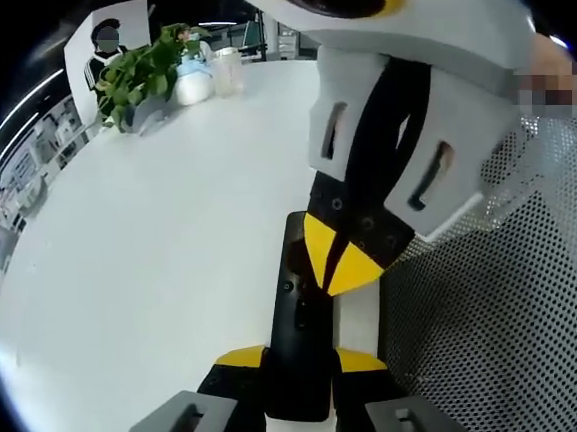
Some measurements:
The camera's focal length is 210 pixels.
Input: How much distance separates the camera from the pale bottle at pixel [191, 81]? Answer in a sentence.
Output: The depth is 18.5 inches.
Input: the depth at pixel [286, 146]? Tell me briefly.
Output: Roughly 11.4 inches from the viewpoint.
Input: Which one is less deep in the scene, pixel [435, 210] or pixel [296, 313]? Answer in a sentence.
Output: I'd say pixel [435, 210].
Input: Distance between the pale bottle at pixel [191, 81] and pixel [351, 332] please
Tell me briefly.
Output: Estimated: 26.3 inches.
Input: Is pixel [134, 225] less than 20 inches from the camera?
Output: Yes
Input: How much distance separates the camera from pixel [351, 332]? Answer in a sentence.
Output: The camera is 5.1 inches from pixel [351, 332].
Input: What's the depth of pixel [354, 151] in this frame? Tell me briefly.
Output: Looks like 3.5 inches.
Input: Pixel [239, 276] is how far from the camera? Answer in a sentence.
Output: It's 6.6 inches away.
